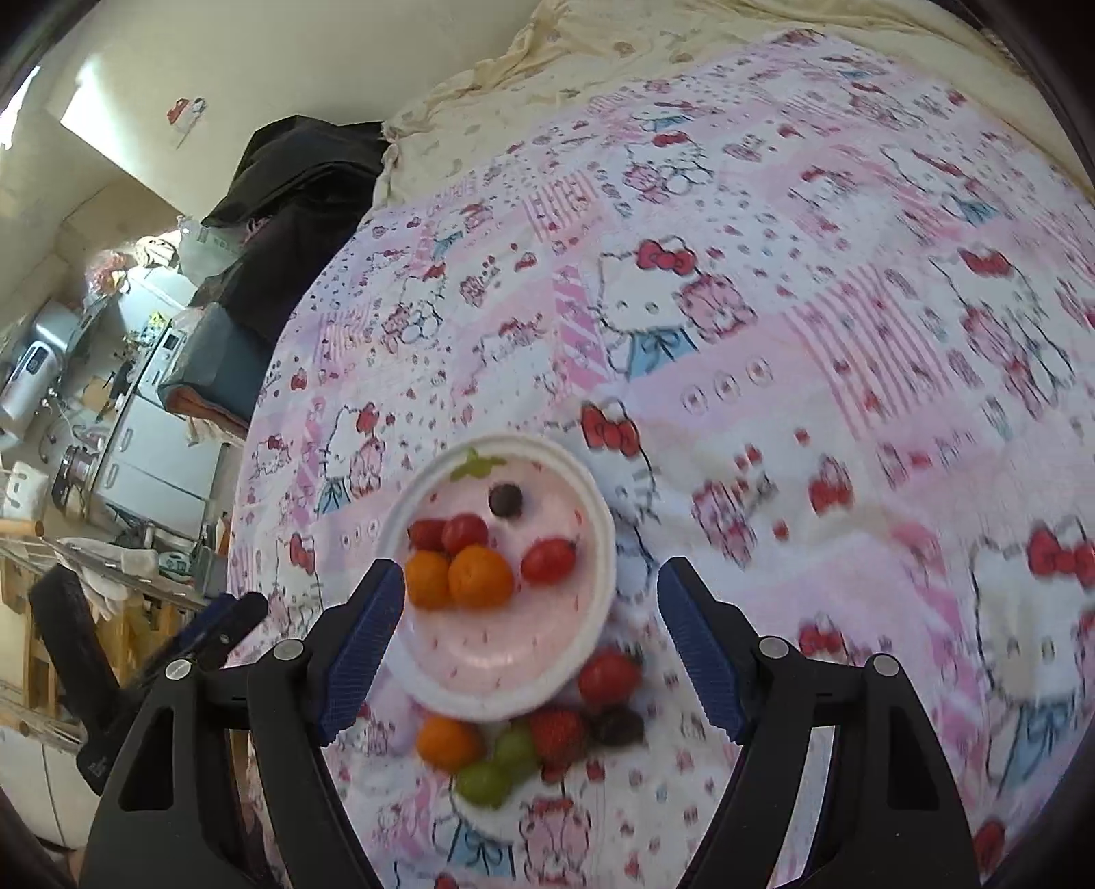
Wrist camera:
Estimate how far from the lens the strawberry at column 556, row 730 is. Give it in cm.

19.1 cm.

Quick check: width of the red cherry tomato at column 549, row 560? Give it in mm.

I'd say 33 mm.

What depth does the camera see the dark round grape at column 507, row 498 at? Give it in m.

I'd say 0.288 m.

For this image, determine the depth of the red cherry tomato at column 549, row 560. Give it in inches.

The depth is 9.7 in.

